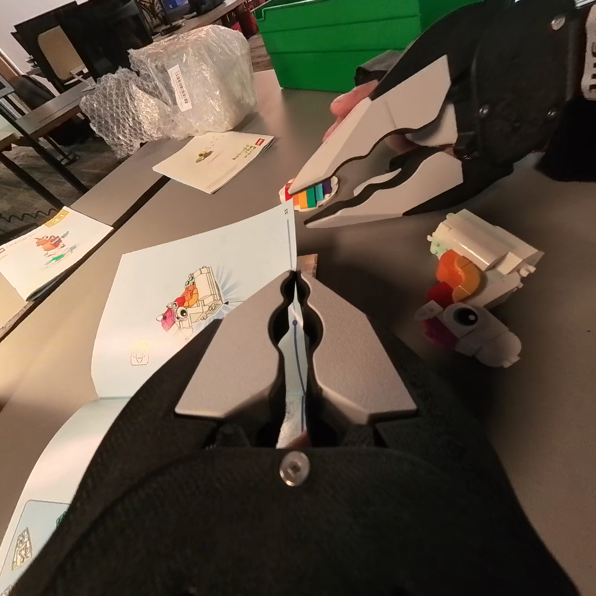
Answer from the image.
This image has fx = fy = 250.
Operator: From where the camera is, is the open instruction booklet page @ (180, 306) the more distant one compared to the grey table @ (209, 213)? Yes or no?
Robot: no
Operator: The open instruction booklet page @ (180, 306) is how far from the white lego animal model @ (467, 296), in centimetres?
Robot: 18.2 cm
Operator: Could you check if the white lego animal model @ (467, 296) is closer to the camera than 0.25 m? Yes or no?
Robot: yes
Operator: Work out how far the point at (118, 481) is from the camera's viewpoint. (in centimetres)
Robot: 5.1 cm
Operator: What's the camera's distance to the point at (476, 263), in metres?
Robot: 0.148 m
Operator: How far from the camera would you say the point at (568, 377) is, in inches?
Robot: 5.1 in
